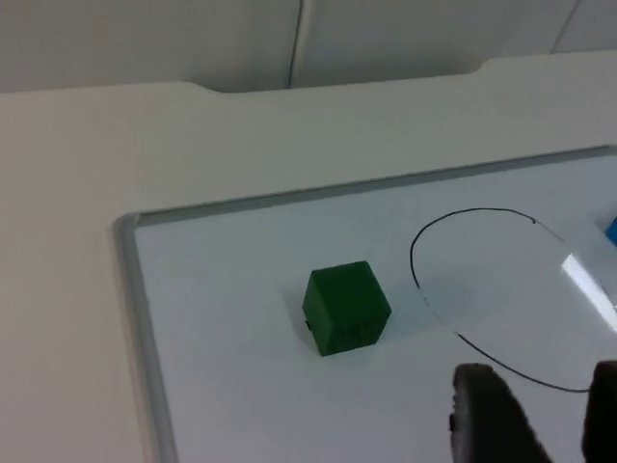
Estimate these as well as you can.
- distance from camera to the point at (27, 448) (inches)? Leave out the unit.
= 15.4
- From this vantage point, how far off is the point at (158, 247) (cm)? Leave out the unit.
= 51.4
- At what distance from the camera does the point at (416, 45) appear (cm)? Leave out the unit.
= 77.3
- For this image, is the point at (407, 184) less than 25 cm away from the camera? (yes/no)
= no
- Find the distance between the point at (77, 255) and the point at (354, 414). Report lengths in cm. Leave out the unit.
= 26.2
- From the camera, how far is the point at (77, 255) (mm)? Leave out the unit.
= 498
